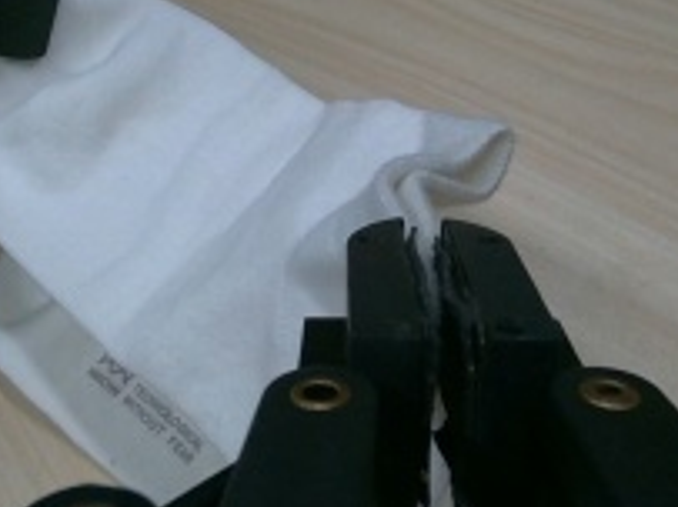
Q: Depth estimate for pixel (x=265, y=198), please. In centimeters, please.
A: 16.8cm
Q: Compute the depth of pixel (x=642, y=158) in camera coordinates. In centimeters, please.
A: 21.4cm
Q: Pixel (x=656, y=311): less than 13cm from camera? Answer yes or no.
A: No
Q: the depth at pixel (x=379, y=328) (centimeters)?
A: 7.8cm
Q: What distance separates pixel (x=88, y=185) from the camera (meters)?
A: 0.185m
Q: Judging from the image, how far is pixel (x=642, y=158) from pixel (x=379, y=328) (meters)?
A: 0.166m
